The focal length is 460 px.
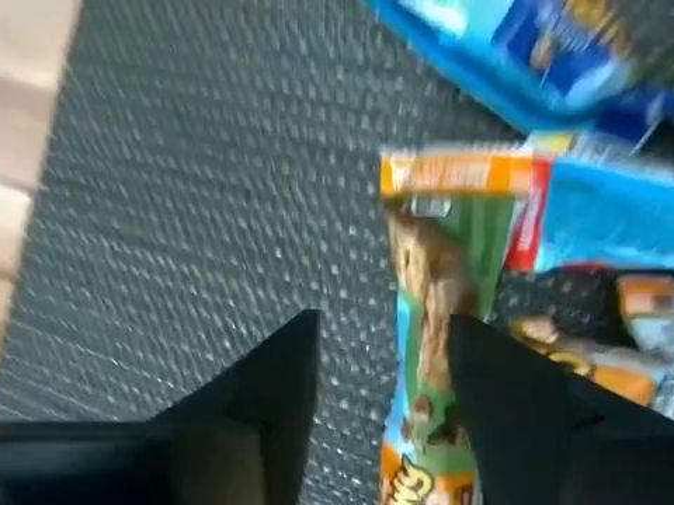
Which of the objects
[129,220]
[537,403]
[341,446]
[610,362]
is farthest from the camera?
[129,220]

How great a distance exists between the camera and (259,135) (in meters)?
0.18

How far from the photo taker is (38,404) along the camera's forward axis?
0.677 feet

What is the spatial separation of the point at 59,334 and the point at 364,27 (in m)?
0.18

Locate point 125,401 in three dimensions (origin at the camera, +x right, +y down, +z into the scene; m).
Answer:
(-0.089, 0.063, 0.193)

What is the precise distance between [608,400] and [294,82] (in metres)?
0.15

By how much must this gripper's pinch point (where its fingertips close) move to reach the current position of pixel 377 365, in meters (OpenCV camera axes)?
(0.001, 0.020, 0.053)

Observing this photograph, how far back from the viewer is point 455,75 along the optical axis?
150 mm

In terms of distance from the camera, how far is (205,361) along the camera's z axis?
0.597 ft

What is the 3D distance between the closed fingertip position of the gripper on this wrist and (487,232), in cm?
4.5

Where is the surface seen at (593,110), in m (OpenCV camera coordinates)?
(0.077, -0.043, 0.133)

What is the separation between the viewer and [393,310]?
160 mm

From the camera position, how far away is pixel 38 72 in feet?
0.71

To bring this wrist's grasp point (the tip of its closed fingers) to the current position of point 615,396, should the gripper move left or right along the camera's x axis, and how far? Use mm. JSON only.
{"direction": "right", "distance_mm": 27}

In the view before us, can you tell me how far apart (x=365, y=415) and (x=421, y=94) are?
0.12 metres

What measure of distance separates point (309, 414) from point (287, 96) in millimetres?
126

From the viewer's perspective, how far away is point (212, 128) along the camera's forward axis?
7.29 inches

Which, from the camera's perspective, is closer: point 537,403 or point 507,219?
point 537,403

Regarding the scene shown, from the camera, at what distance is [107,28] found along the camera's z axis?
0.20 metres

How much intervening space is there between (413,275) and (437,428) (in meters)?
0.04

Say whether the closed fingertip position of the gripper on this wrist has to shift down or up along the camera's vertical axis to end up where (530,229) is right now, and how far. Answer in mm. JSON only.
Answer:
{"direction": "up", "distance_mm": 27}

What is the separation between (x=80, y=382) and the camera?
7.88 inches

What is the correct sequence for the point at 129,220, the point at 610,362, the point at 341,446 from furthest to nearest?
the point at 129,220, the point at 341,446, the point at 610,362

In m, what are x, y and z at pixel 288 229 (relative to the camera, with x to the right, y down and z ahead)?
(-0.018, -0.009, 0.173)

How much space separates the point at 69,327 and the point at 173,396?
0.06 metres

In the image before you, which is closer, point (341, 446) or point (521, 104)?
point (521, 104)

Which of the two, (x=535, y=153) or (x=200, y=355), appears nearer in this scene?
(x=535, y=153)
